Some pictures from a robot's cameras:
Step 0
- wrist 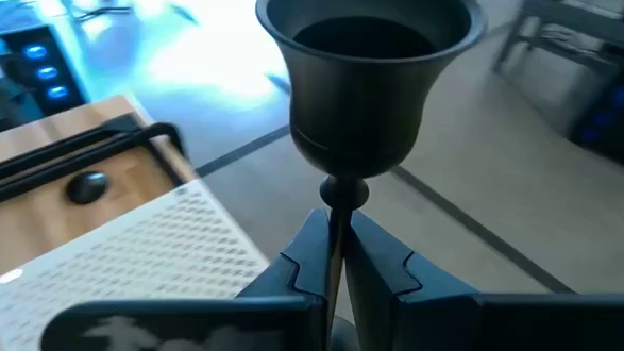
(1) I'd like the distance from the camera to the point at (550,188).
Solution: I'd estimate 5.9 feet.
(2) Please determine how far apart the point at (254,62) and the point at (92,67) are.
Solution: 3.8 feet or so.
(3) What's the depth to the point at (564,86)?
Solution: The point at (564,86) sits about 8.1 feet away.
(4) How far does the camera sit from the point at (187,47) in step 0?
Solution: About 9.0 feet from the camera.
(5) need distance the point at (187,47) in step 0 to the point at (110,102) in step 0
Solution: approx 7.4 feet
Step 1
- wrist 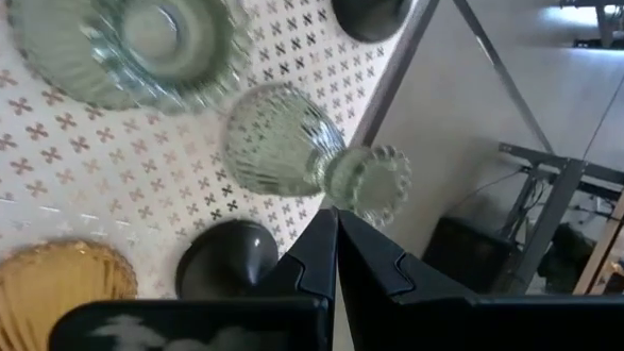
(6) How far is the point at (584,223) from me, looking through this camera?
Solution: It's about 8.6 feet away.
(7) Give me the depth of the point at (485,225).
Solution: Maybe 9.6 feet.
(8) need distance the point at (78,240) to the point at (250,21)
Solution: About 0.5 feet.
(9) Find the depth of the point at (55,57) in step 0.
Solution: Close to 6.1 feet.
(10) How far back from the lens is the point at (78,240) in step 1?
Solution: The point at (78,240) in step 1 sits about 0.5 feet away.
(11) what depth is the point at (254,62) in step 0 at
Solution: 8.6 feet or so.
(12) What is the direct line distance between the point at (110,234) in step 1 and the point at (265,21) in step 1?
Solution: 0.5 feet
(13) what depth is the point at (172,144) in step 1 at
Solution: About 0.6 feet from the camera.
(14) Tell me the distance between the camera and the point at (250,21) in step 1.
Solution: 0.6 feet from the camera.
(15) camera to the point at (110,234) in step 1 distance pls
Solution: Around 0.6 feet.
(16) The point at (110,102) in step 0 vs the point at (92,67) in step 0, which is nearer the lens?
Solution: The point at (110,102) in step 0.
